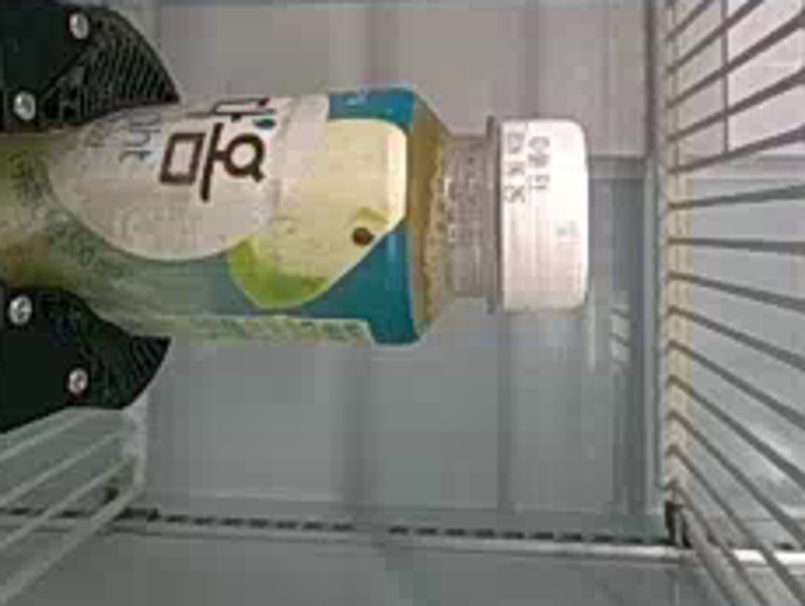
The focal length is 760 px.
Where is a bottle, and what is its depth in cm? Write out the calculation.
Location: (246, 218)
Edge pixels: (182, 110), (182, 334)
Size in pixels = 334 - 110 = 224 px
True size ~ 4.6 cm
Depth = focal length * true size / size in pixels = 760 * 4.6 / 224 = 15.6 cm
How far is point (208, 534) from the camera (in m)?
0.37
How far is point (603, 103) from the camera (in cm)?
39.6
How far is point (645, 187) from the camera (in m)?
0.41
